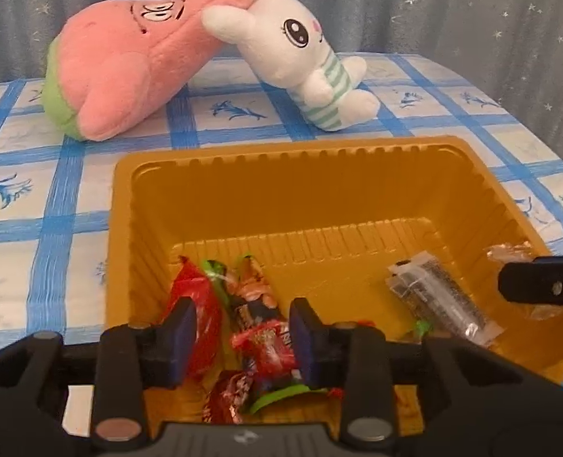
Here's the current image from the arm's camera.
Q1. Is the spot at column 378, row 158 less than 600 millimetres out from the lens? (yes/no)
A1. Yes

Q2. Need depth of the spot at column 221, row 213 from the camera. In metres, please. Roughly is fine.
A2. 0.30 metres

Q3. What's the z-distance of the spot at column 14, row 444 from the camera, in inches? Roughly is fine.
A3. 2 inches

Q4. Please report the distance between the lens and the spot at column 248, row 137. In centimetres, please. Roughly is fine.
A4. 43 centimetres

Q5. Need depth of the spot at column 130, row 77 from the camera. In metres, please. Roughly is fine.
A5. 0.33 metres

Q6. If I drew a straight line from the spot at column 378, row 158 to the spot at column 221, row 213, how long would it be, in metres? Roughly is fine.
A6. 0.12 metres

